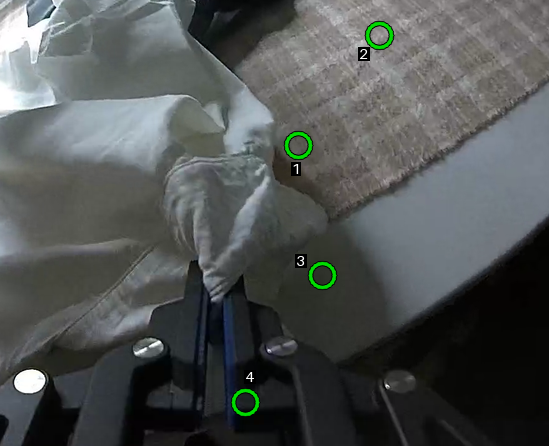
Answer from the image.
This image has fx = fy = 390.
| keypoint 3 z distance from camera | 0.198 metres |
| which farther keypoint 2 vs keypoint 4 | keypoint 2 |
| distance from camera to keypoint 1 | 0.232 metres |
